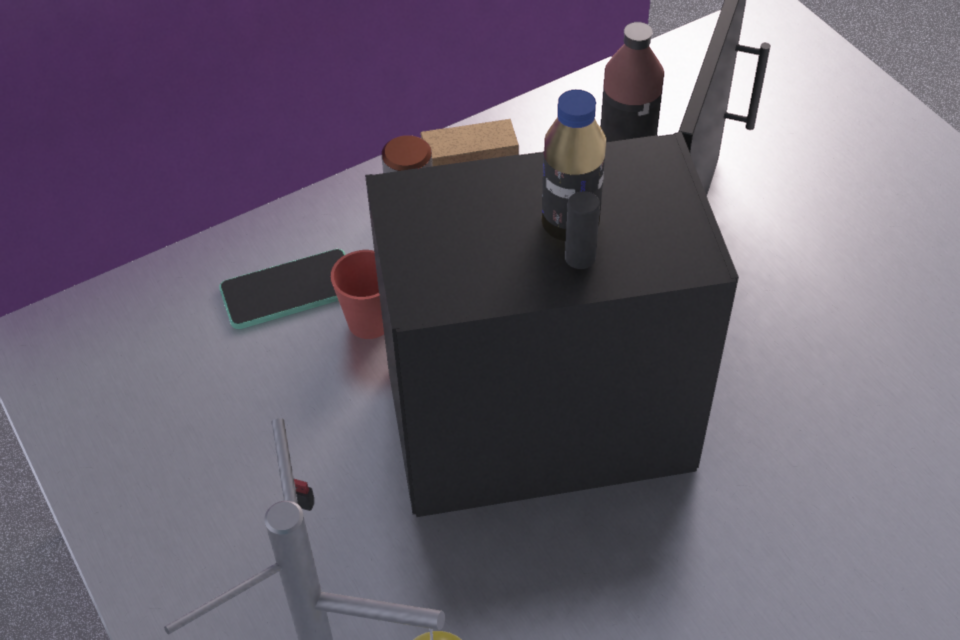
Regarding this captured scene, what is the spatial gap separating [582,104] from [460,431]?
1.047ft

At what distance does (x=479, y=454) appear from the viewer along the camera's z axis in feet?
3.899

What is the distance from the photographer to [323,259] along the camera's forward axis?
1450 mm

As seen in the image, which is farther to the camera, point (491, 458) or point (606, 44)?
point (606, 44)

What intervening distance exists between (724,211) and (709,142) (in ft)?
0.518

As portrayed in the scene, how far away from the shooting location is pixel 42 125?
1.618m

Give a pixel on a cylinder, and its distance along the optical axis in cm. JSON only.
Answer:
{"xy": [582, 229], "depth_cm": 103.0}

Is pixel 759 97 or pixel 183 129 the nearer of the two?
pixel 759 97

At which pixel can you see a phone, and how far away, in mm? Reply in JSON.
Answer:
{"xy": [280, 290], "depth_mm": 1423}

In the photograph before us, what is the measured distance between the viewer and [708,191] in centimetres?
151.1

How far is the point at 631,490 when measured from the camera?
4.162 feet

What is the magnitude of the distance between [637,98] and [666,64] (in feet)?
0.782

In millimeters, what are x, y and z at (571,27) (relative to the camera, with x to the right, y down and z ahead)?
(140, -448, 2013)

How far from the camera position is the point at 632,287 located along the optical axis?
3.462ft

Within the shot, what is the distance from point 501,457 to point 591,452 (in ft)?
0.283

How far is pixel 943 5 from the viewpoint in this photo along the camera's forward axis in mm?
3058

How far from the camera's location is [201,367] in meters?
1.370

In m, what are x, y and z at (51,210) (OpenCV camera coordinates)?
(-0.559, -0.143, 1.717)

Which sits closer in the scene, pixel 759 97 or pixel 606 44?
pixel 759 97
